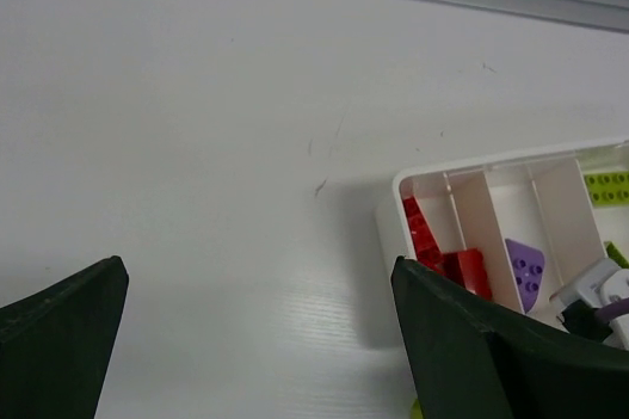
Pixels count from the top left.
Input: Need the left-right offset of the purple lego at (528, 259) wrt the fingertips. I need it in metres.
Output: right: 0.231 metres
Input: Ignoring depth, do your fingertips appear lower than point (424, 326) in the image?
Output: no
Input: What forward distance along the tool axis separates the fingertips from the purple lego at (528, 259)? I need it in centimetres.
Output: 14.9 centimetres
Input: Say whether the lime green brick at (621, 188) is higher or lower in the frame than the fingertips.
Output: higher
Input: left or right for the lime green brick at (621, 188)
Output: right
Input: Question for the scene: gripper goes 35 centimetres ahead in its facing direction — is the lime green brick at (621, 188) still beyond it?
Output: no
